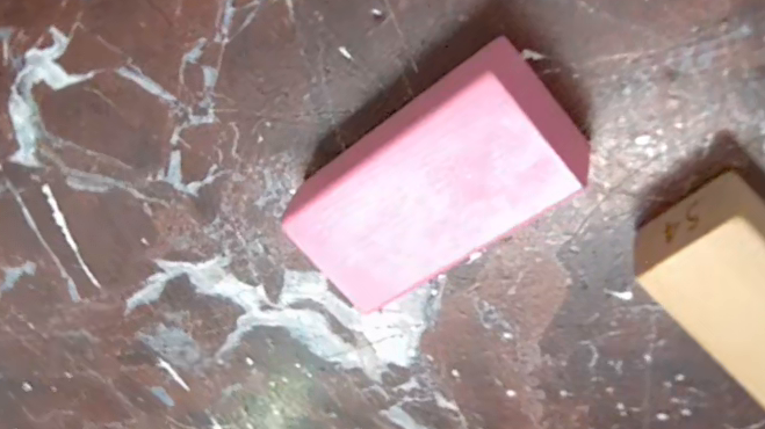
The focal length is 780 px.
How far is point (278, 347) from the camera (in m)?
0.216
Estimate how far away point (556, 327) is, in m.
0.190
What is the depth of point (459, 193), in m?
0.156
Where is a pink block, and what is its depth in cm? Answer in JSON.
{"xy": [481, 152], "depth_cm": 15.1}
